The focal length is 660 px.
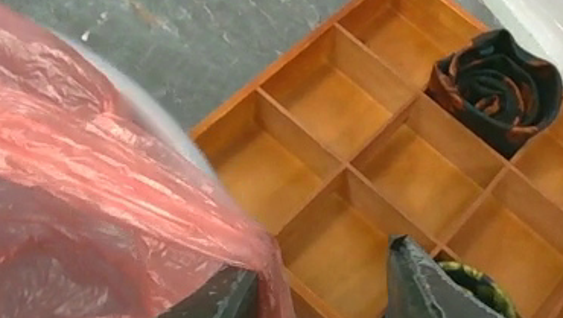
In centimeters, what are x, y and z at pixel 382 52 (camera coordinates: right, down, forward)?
(8.2, -8.6, 52.8)

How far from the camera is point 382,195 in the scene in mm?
433

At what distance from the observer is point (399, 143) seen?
0.50 meters

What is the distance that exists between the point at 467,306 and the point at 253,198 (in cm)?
37.6

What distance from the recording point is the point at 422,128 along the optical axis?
496 millimetres

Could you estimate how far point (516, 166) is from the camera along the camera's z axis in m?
0.48

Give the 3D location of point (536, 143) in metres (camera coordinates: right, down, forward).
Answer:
(0.197, -0.012, 0.493)

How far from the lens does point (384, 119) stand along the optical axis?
0.51 metres

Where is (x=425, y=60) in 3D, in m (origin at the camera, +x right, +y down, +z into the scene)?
(0.118, -0.080, 0.529)

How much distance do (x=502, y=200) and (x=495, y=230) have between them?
24 mm

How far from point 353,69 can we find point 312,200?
0.431ft

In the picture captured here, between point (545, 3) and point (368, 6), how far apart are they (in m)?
0.16

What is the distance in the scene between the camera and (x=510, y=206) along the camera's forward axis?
1.575ft

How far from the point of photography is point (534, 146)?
0.49m

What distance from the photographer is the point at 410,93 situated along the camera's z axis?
480mm

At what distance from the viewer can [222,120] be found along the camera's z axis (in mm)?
453

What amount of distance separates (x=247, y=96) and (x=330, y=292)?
146mm
